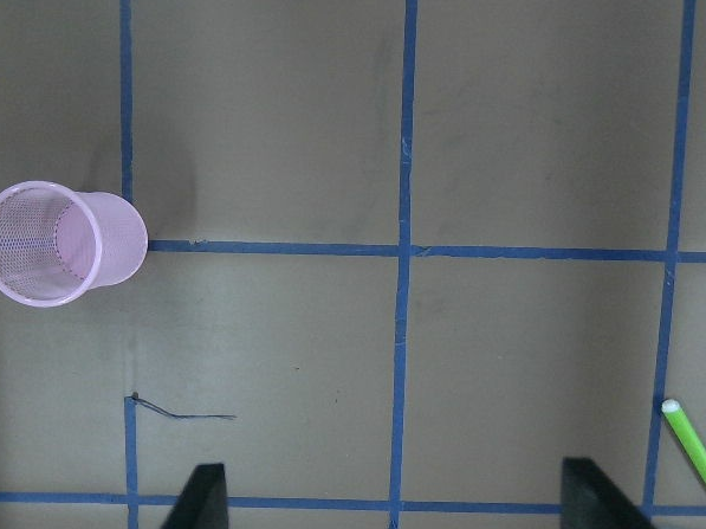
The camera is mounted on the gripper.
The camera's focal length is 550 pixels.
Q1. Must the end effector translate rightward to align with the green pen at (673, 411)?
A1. yes

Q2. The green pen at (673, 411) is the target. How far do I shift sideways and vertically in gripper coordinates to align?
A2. right: 280 mm, down: 102 mm

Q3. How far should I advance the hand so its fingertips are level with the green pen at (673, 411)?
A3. 326 mm

